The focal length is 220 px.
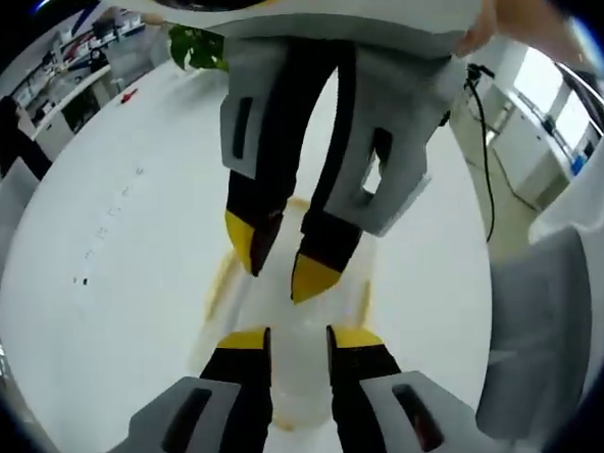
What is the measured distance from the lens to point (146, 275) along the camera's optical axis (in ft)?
0.694

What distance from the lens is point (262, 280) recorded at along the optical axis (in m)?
0.225

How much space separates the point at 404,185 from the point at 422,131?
0.019 metres

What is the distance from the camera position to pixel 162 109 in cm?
40.2

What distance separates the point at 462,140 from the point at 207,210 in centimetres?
241.8

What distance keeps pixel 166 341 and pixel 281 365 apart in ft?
0.419

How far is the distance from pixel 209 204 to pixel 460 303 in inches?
14.20

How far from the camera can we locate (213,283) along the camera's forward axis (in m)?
0.218

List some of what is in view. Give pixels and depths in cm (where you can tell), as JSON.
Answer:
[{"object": "clear plastic container", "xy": [297, 309]}, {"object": "grey chair", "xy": [540, 328]}, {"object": "potted plant", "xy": [196, 46]}, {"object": "round white table", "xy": [120, 256], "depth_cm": 21.9}]

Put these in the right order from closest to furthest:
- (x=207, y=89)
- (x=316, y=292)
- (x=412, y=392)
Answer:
(x=412, y=392)
(x=316, y=292)
(x=207, y=89)

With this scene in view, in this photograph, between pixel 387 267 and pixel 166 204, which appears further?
pixel 166 204

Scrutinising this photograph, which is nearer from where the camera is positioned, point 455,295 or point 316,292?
point 316,292

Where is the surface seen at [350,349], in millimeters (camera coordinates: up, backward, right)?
(-51, -78, 20)

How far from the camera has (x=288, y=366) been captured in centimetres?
18.1

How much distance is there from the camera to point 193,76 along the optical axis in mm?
511

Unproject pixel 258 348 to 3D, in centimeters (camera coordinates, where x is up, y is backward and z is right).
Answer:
(-5.2, -8.0, -1.8)

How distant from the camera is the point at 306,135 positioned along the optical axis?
1.139 feet

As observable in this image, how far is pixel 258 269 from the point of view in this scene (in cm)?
13.5
